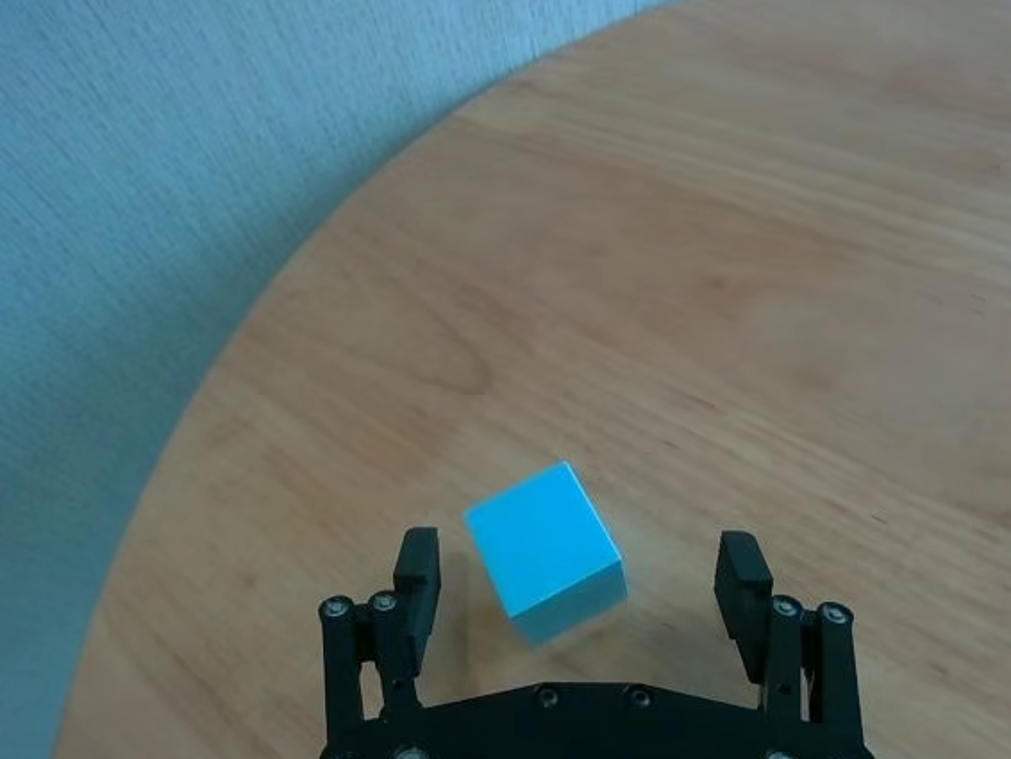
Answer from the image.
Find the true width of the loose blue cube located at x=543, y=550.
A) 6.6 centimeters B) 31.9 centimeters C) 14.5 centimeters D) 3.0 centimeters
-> D
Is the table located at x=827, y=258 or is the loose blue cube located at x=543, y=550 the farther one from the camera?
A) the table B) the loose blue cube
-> A
